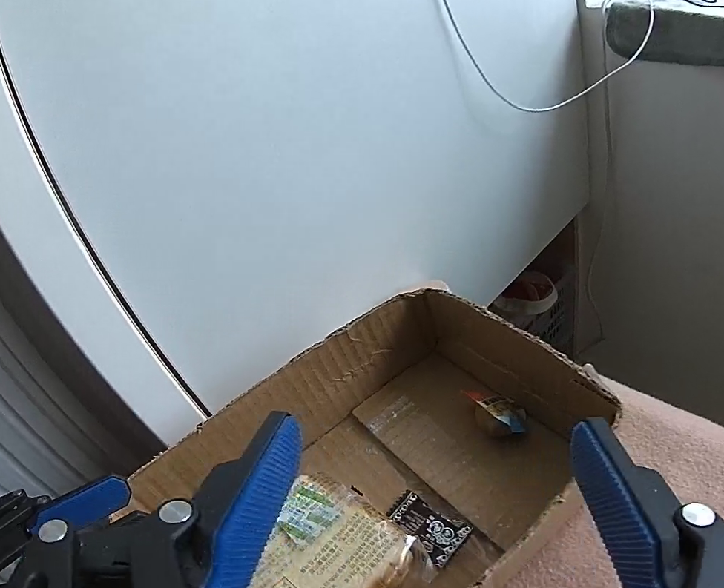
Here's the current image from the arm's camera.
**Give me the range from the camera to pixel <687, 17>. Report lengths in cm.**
37.1 cm

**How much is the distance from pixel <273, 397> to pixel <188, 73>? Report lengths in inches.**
8.2 in

